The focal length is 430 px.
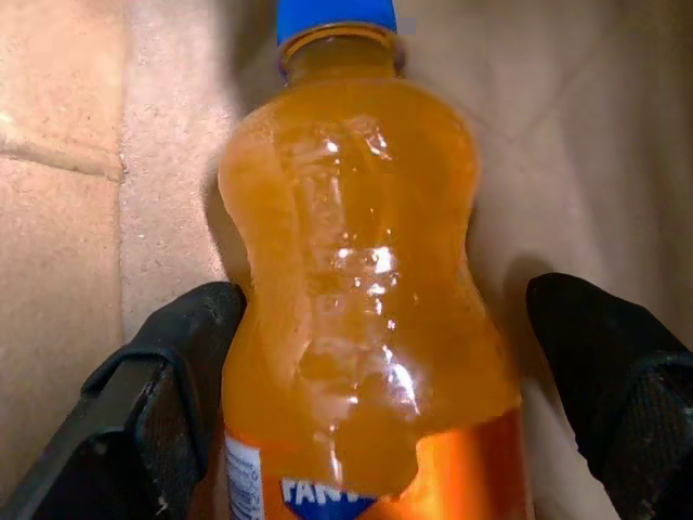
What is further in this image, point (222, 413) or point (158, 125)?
point (158, 125)

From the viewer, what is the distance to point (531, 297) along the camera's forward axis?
3.71 inches

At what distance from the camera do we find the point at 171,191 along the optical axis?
0.348ft

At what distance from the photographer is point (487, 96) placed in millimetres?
111

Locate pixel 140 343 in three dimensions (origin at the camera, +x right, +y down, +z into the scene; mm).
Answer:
(-33, 14, 69)

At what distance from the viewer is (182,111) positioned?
0.357ft

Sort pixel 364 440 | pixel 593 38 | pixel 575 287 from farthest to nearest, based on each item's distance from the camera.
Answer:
pixel 593 38 → pixel 575 287 → pixel 364 440

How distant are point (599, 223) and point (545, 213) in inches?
0.55

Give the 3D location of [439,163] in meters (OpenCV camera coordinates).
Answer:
(0.018, -0.018, 0.077)

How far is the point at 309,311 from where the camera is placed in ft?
0.233

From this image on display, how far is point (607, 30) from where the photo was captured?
0.350ft

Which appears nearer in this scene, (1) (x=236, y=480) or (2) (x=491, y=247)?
(1) (x=236, y=480)

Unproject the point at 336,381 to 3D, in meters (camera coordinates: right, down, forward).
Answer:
(-0.001, 0.019, 0.068)

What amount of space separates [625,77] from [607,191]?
0.029 meters

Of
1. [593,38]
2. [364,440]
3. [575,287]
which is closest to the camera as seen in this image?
[364,440]

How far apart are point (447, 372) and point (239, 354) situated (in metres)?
0.037

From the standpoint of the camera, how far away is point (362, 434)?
0.066m

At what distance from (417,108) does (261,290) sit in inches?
1.69

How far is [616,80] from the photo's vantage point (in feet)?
0.350

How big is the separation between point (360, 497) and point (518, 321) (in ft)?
0.181

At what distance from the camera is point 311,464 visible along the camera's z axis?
2.62 inches

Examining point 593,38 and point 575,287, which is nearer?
point 575,287

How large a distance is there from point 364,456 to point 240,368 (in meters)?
0.026
